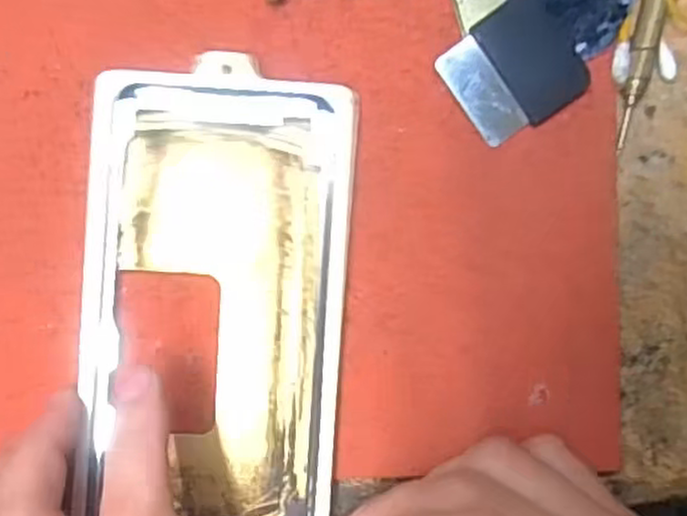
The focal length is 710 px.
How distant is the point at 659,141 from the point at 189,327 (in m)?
0.175

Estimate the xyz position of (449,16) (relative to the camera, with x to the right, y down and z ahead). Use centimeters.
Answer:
(3.4, -7.9, 25.7)

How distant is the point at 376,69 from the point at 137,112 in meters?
0.082

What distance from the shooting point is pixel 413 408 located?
0.788 ft

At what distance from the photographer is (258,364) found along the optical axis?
23.4 centimetres

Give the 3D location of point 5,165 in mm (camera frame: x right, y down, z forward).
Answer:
(-113, -30, 232)

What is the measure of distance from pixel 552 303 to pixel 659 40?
97 mm

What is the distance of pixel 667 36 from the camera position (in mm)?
273

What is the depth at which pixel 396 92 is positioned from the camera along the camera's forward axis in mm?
253

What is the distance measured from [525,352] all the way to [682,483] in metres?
0.074

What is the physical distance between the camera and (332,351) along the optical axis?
233 millimetres

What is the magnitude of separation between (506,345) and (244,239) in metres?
0.096

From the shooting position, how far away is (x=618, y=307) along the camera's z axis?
0.258 metres

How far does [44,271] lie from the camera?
23.2 centimetres

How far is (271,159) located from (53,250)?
0.079 meters

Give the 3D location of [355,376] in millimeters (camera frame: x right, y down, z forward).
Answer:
(3, 41, 240)

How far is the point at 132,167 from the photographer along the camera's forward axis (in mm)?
235

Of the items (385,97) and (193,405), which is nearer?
(193,405)

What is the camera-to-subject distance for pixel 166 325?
234 millimetres
